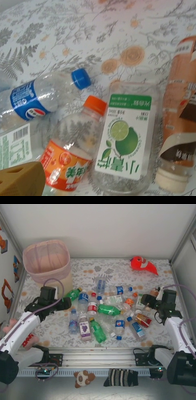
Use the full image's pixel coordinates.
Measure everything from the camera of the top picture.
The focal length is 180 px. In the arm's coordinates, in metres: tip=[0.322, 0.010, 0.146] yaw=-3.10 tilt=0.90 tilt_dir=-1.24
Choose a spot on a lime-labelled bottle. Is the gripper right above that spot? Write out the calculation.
Lime-labelled bottle: pixel (125, 142)
Where the gripper would land: (157, 173)
Error right in the picture ≈ -0.031 m
Error up in the picture ≈ 0.032 m
Picture right, in the arm's axes = (cos(yaw), sin(yaw)) = (cos(-3.10), sin(-3.10)) = (-0.999, -0.042)
Picture up, in the arm's axes = (-sin(yaw), cos(yaw)) = (0.042, -0.999)
Move = error right × picture right + error up × picture up = -0.031 × (-0.999, -0.042) + 0.032 × (0.042, -0.999) = (0.032, -0.031) m
Target = tip + move = (0.322, 0.010) + (0.032, -0.031) = (0.354, -0.021) m
Length of the move = √(0.032² + (-0.031)²) = 0.045 m
Lined up (within 0.02 m)? 0.045 ≥ 0.02, so no
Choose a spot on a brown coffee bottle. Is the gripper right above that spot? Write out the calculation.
Brown coffee bottle: pixel (194, 110)
Where the gripper would land: (157, 173)
Error right in the picture ≈ 0.044 m
Error up in the picture ≈ 0.056 m
Picture right, in the arm's axes = (cos(yaw), sin(yaw)) = (cos(-3.10), sin(-3.10)) = (-0.999, -0.042)
Picture up, in the arm's axes = (-sin(yaw), cos(yaw)) = (0.042, -0.999)
Move = error right × picture right + error up × picture up = 0.044 × (-0.999, -0.042) + 0.056 × (0.042, -0.999) = (-0.042, -0.058) m
Target = tip + move = (0.322, 0.010) + (-0.042, -0.058) = (0.280, -0.048) m
Length of the move = √((-0.042)² + (-0.058)²) = 0.072 m
Lined up (within 0.02 m)? 0.072 ≥ 0.02, so no
